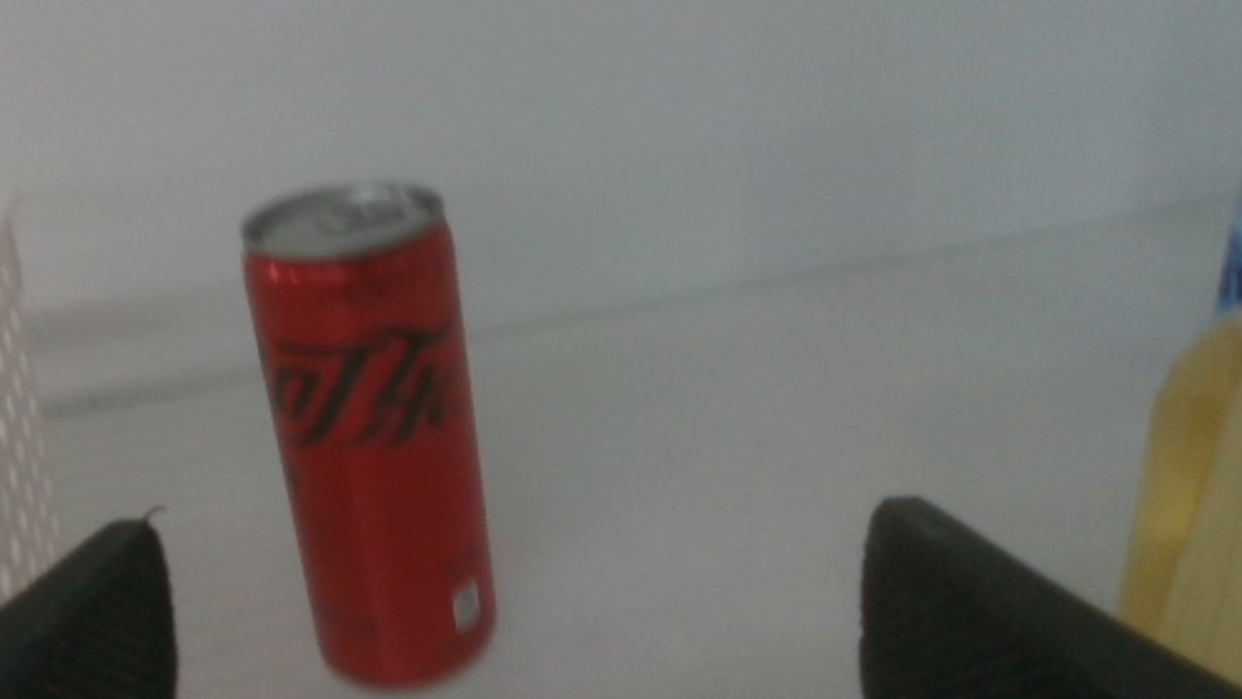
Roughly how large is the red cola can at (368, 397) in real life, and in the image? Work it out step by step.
True size ≈ 15.3 cm
Endpoints: (338, 187), (410, 688)
Size in the image = sqrt((410 - 338)^2 + (688 - 187)^2) = 506 px
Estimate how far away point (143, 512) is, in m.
0.45
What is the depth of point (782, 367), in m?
0.52
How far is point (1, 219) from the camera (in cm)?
34.3
